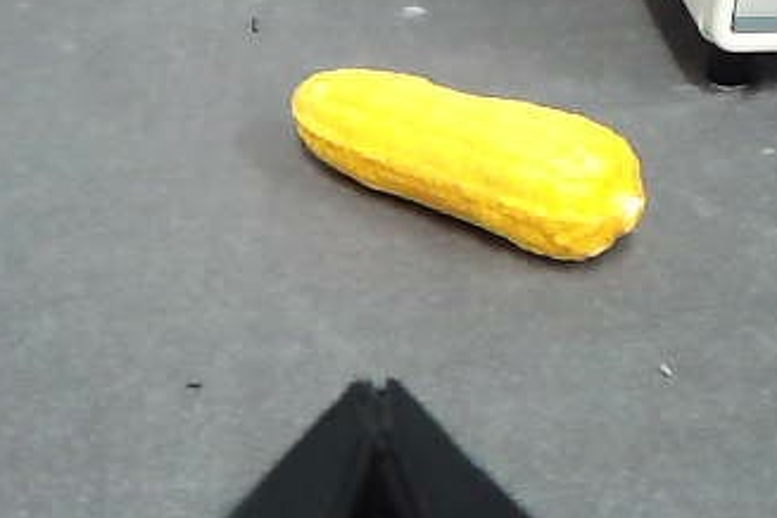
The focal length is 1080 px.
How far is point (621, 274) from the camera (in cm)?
34.2
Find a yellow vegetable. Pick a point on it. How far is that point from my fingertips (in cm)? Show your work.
Where the fingertips would meet: pixel (383, 458), depth ~ 12.3 cm
Yellow vegetable: pixel (550, 179), depth ~ 32.8 cm
Ahead = object depth - fingertip depth = 32.8 - 12.3 = 20.5 cm
Right of the fingertips ~ 5.2 cm
Down from the fingertips ~ -3.6 cm
Total distance = sqrt(ahead**2 + right**2 + down**2) = sqrt(20.5**2 + 5.2**2 + (-3.6)**2) = 21.5 cm
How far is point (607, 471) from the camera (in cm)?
27.6
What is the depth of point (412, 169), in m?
0.35
